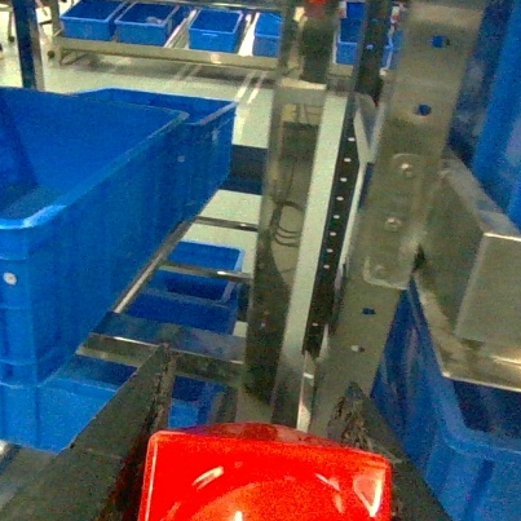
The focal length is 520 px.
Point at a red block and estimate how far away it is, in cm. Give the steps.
Pixel: (268, 475)
Edge pixels: (142, 471), (392, 471)
Apparent size = 392 - 142 = 250 px
True size ~ 3.2 cm
Distance = focal length * true size / apparent size = 520 * 3.2 / 250 = 6.7 cm
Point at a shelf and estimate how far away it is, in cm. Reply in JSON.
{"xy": [410, 159], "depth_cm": 41.6}
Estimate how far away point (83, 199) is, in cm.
44.9
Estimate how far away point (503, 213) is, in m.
0.326
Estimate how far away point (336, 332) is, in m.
0.529
